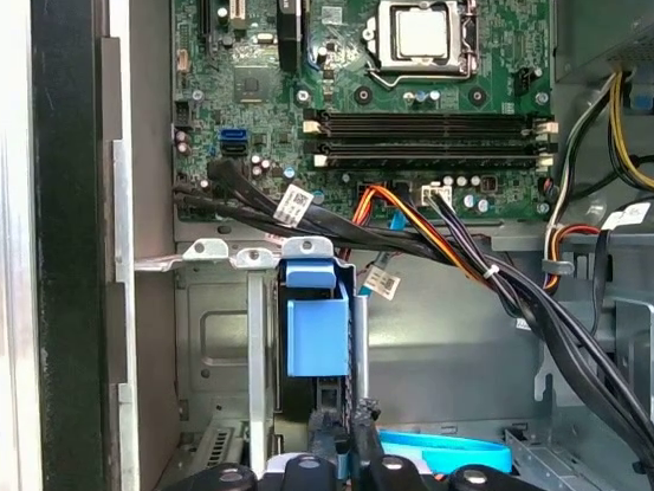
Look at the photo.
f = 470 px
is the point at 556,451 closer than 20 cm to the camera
No.
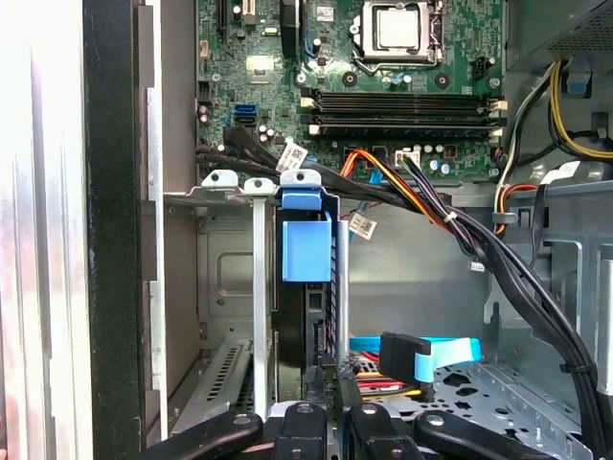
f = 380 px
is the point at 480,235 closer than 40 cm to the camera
Yes.
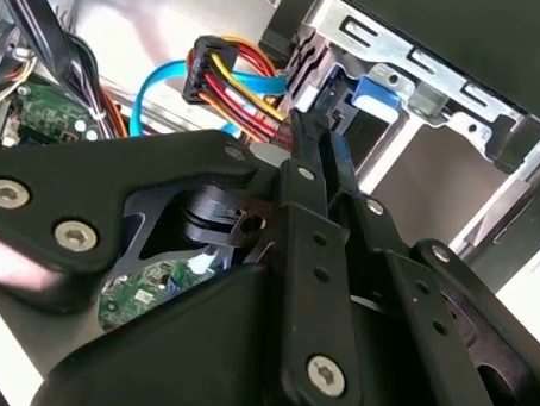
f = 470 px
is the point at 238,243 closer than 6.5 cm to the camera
No.
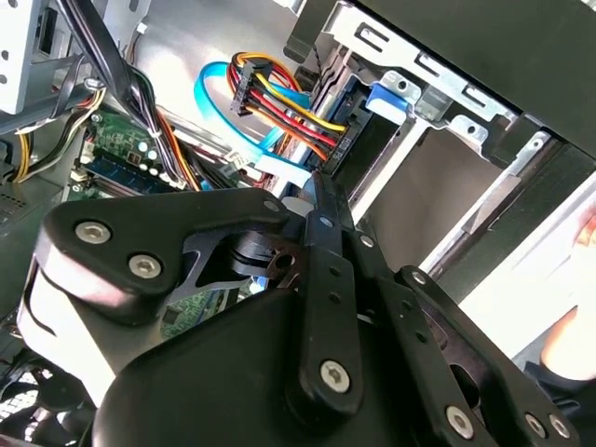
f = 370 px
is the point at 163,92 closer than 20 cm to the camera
No.
